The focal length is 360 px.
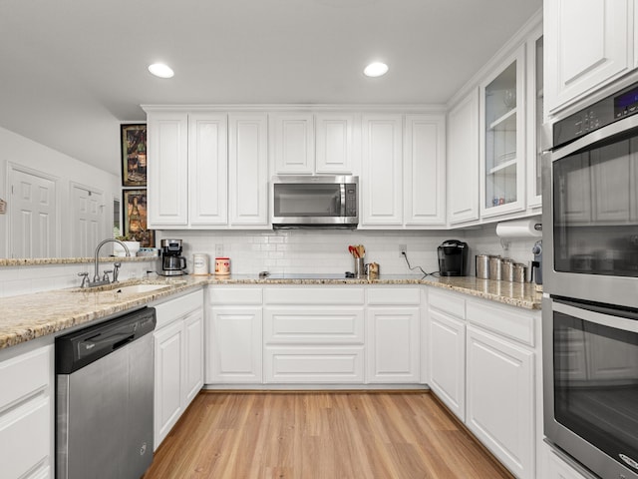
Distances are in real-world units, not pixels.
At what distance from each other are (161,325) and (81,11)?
68.0 inches

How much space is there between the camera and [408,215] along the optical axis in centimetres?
321

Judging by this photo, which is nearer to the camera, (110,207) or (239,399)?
(239,399)

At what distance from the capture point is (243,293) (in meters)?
2.83

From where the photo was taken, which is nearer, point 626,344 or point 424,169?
point 626,344

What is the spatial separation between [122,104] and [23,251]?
8.76 feet

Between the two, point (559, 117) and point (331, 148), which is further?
point (331, 148)

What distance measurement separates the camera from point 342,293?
9.30ft

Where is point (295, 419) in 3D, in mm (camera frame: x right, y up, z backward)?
(-154, -1180, -2367)

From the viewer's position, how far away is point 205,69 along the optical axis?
252 cm

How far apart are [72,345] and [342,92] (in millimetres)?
2519

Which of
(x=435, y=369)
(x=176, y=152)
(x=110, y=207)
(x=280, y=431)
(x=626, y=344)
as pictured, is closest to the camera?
(x=626, y=344)

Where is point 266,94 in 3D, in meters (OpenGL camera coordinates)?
(-0.42, 1.18, -2.93)

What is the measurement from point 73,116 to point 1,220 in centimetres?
172

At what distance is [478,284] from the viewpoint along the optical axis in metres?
2.36

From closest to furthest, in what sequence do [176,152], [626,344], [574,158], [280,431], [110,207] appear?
[626,344] → [574,158] → [280,431] → [176,152] → [110,207]

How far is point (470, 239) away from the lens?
11.2 feet

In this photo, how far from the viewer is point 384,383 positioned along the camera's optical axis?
2.83m

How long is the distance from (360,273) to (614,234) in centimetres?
242

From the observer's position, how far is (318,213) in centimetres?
311

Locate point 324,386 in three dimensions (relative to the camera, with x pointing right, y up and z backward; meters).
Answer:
(0.04, -1.16, -2.84)

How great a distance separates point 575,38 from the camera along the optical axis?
44.6 inches

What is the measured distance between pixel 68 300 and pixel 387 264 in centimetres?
257
